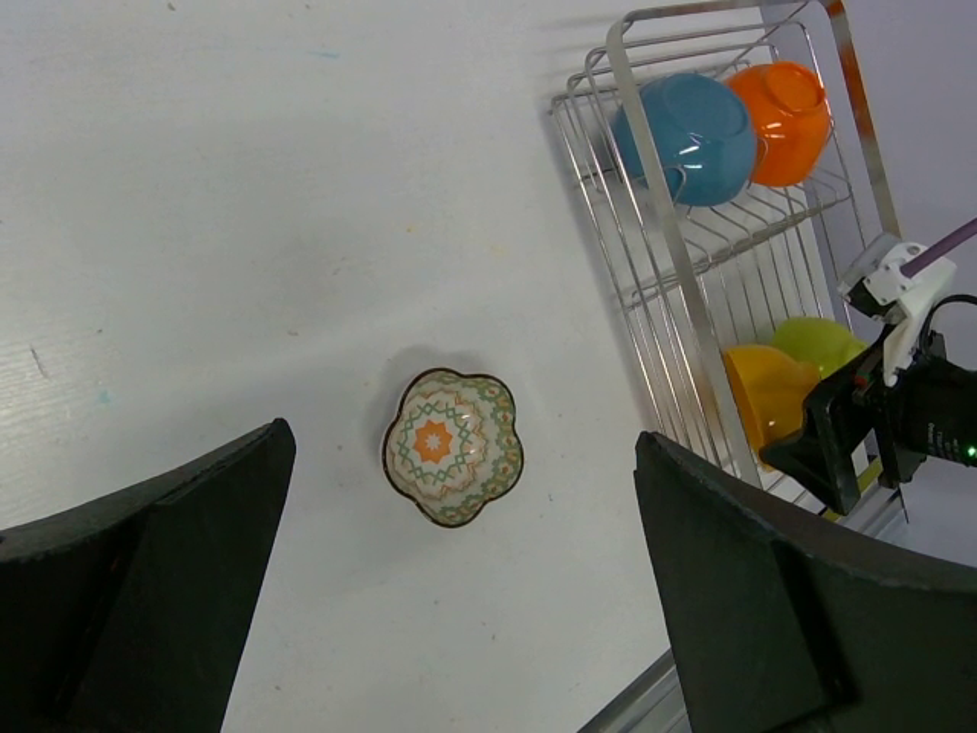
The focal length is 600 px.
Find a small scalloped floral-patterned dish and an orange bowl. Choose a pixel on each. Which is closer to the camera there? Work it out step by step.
Small scalloped floral-patterned dish: at (452, 449), depth: about 40.5 cm
Orange bowl: at (782, 92), depth: about 48.7 cm
Depths: 40.5 < 48.7
Closer: small scalloped floral-patterned dish
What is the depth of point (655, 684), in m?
0.503
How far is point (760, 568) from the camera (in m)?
0.080
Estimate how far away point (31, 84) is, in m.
0.296
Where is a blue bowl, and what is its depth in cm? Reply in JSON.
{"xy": [704, 136], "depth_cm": 42.7}
